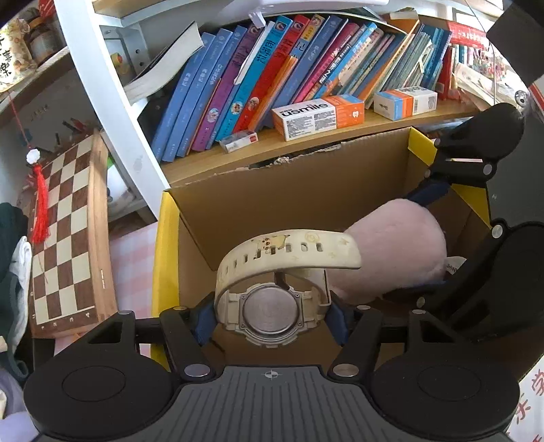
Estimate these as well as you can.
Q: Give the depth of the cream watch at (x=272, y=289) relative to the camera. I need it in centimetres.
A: approx. 12.5 cm
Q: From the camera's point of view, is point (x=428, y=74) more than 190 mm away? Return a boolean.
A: true
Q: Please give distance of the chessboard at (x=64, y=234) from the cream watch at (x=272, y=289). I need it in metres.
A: approx. 0.285 m
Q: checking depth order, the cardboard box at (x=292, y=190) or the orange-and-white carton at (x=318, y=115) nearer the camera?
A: the cardboard box
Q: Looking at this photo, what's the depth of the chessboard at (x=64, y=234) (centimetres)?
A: approx. 23.8 cm
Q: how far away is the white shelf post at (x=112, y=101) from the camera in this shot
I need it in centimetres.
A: approx. 22.5 cm
